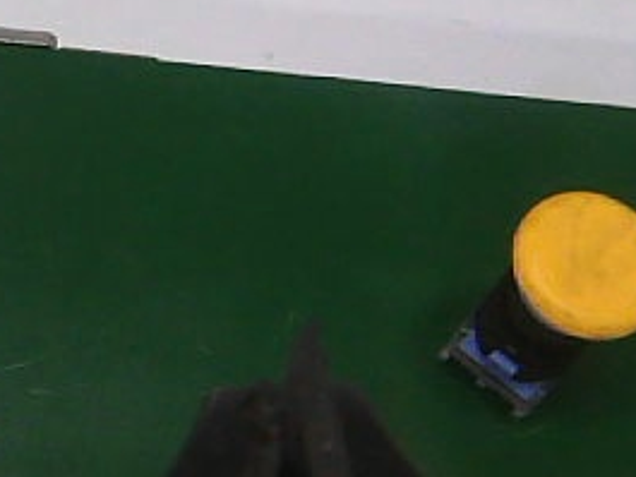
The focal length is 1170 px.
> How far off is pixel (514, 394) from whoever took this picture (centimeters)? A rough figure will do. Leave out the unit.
34
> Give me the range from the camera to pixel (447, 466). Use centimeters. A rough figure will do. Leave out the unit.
34
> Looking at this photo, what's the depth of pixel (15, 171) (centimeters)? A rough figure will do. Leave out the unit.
36
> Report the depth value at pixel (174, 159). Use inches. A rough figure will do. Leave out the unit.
14
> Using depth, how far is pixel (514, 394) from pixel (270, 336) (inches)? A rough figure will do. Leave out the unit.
3
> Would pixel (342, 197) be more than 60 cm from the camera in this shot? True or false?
False
